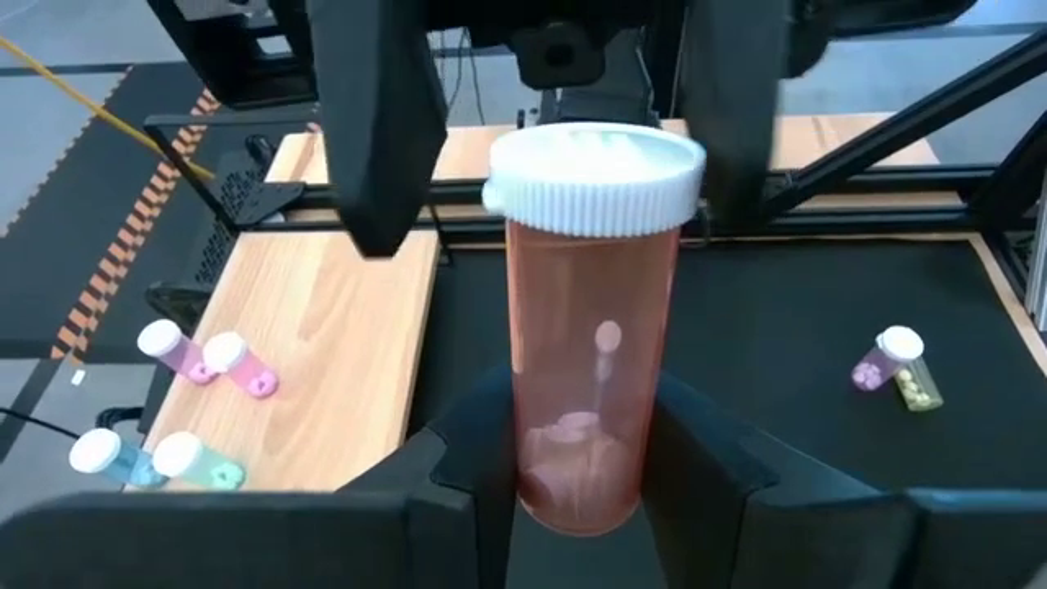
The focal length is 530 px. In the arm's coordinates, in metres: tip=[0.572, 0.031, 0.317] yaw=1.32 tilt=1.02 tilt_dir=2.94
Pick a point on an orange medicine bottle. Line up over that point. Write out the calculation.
Orange medicine bottle: pixel (583, 360)
Going straight down, the gripper lands at: (576, 391)
Gap right in the image ≈ 0.001 m
Gap up in the image ≈ -0.015 m (measured in the arm's xy plane; from this camera angle, the point appears above the landing spot)
Image right, in the arm's axes = (cos(yaw), sin(yaw)) = (cos(1.32), sin(1.32)) = (0.248, 0.969)
Image up, in the arm's axes = (-sin(yaw), cos(yaw)) = (-0.969, 0.248)
Move = gap right × image right + gap up × image up = 0.001 × (0.248, 0.969) + (-0.015) × (-0.969, 0.248) = (0.015, -0.003) m
Goal = tip + move = (0.572, 0.031) + (0.015, -0.003) = (0.587, 0.028) m
Distance to move = √(0.015² + (-0.003)²) = 0.015 m
Already lined up (within 0.02 m)? 0.015 < 0.02, so yes
